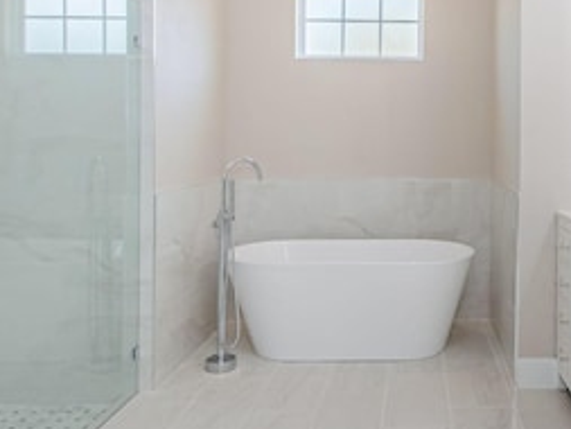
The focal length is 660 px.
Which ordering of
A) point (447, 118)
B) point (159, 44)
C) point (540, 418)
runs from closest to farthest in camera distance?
point (540, 418) < point (159, 44) < point (447, 118)

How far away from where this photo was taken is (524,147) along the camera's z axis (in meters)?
3.02

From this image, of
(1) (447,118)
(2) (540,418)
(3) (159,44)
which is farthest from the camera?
(1) (447,118)

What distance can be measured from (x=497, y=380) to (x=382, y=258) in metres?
1.21

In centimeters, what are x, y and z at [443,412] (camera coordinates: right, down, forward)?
(71, 87, 294)

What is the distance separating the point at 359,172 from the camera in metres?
4.47

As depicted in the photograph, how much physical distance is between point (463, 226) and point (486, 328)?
0.68m

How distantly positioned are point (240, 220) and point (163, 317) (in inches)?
46.1

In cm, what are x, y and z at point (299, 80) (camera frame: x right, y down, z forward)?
(11, -91, 449)

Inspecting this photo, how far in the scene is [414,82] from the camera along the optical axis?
4.35 m

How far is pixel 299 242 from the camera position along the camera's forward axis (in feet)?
14.2

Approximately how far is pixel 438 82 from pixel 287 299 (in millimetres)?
1786

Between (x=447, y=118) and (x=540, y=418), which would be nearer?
(x=540, y=418)

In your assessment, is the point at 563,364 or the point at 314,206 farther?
the point at 314,206

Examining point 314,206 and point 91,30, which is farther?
point 314,206

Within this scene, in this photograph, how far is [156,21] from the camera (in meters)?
3.37

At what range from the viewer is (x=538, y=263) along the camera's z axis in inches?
121

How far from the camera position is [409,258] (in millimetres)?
4209

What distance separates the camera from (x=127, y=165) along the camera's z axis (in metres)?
3.38

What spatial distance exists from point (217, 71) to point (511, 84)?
1.92 metres

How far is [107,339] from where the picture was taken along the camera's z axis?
3.33 meters

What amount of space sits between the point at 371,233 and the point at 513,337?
1432 mm

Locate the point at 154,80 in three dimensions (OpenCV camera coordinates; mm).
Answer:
(-605, -662, 3401)
